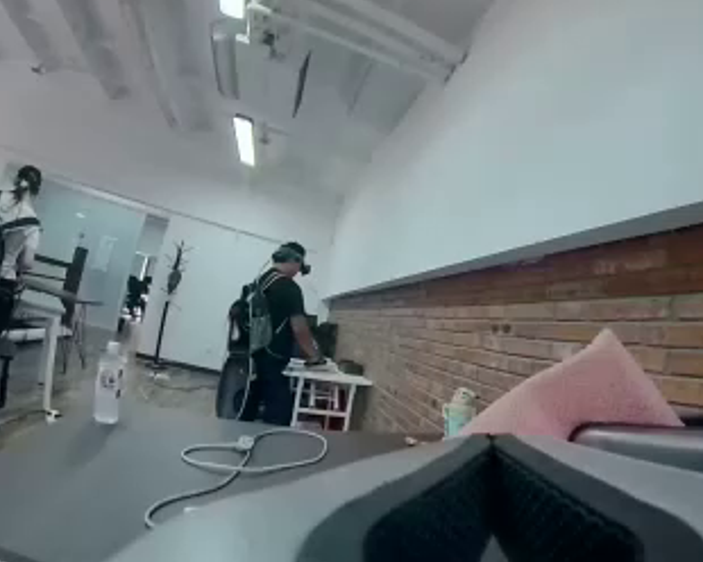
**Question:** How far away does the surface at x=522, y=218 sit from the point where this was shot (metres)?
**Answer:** It's roughly 0.940 metres from the lens.

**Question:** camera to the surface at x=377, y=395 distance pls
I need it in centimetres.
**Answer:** I'd say 236.9 centimetres.

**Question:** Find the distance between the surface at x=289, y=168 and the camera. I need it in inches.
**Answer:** Looks like 219.2 inches.

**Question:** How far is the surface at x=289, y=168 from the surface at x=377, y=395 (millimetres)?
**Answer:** ~4263 millimetres

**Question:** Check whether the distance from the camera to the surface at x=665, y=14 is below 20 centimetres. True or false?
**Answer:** false

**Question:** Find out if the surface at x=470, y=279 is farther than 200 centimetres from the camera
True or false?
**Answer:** false

